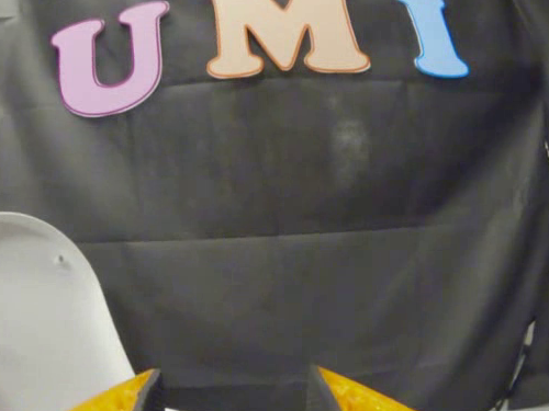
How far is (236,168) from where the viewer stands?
69.9cm

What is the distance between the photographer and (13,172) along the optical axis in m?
0.66

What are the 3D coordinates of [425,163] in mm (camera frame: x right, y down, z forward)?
(321, -106, 715)

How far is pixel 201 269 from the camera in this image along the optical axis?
2.313 ft

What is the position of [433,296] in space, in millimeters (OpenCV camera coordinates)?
(358, 222, 723)

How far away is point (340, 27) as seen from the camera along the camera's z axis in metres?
0.67

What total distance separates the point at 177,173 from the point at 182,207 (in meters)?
0.08

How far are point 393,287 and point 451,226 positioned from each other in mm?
204

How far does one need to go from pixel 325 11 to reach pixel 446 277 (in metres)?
0.71

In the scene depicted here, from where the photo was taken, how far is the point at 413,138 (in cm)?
70.9

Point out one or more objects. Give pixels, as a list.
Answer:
- toilet lid [23, 322]

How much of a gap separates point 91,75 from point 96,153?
20.9 cm

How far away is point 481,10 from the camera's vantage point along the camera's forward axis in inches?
26.70

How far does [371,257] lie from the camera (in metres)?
0.72

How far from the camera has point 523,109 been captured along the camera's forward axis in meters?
0.72
